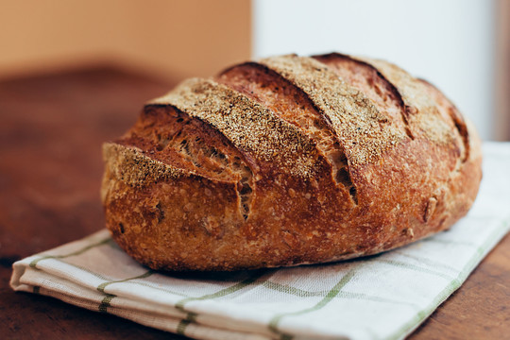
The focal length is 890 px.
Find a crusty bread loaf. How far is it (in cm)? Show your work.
Pixel: (289, 166)
Endpoints: (102, 189), (479, 141)
Span in the image = √((479 - 102)² + (189 - 141)²) = 380 px
Actual span ≈ 22.5 cm
Depth = focal length × actual span / span in the image = 890 × 22.5 / 380 = 52.7 cm
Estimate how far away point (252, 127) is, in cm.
52.2
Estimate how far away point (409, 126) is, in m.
0.545
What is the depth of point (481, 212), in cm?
62.2
